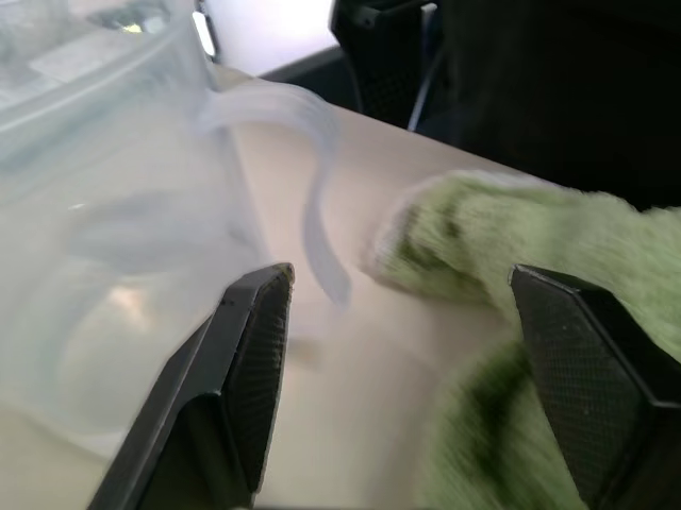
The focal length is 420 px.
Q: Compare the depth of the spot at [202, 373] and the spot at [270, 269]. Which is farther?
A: The spot at [270, 269]
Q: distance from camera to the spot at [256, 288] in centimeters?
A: 7.6 centimeters
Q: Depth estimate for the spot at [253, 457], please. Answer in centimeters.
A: 6.9 centimeters
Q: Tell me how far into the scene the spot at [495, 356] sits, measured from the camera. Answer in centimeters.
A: 10.7 centimeters
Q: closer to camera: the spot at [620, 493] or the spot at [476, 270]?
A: The spot at [620, 493]
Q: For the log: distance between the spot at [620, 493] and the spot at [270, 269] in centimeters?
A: 7.1 centimeters
